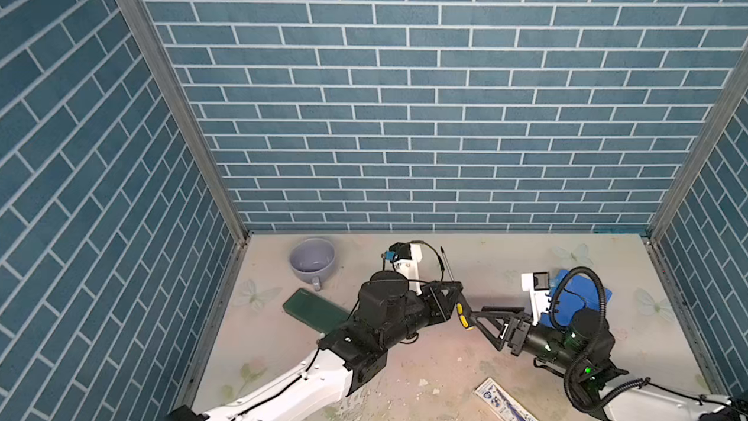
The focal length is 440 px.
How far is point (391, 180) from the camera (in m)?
1.134
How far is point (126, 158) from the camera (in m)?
0.807
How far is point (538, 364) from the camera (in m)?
0.750
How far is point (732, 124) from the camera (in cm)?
96.3
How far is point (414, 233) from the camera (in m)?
1.266
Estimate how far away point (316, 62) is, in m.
0.899
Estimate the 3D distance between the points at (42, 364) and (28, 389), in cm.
3.7
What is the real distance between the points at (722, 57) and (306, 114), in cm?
89.1
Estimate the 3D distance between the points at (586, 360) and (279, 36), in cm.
82.6
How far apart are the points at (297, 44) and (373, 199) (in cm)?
42.0
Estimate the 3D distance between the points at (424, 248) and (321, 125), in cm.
41.4
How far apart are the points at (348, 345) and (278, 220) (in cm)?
75.6
